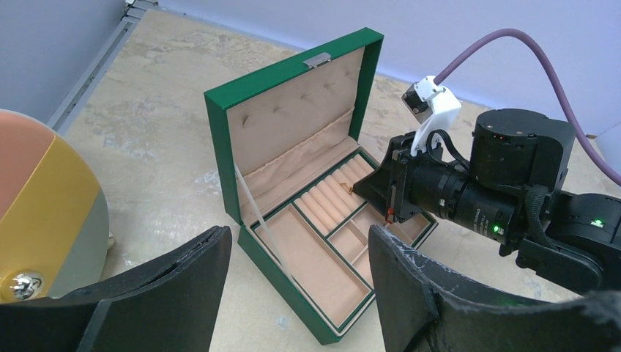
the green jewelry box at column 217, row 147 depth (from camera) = 30 cm.
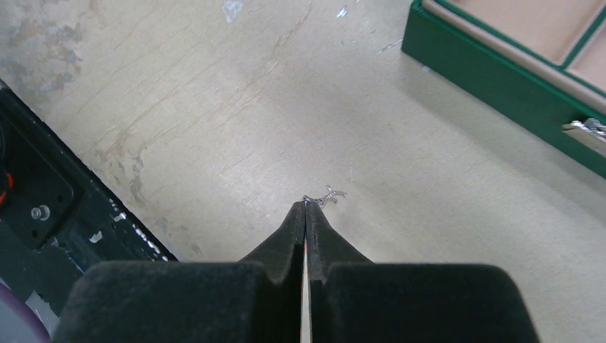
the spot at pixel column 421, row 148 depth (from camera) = 21 cm.
